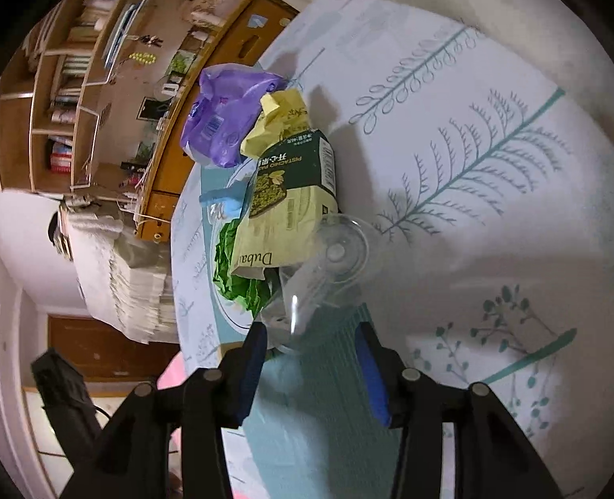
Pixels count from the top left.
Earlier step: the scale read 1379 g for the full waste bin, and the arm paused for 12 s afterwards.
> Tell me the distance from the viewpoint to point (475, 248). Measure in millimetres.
100 mm
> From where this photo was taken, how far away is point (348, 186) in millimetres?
164 mm
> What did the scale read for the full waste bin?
1379 g
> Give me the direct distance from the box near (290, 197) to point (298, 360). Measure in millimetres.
125 mm
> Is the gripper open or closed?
The gripper is open.
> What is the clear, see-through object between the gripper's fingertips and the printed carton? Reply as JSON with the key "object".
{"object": "clear plastic cup or bottle"}
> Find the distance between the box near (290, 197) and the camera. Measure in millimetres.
151 mm
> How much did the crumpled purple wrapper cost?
Can't tell from the photo.
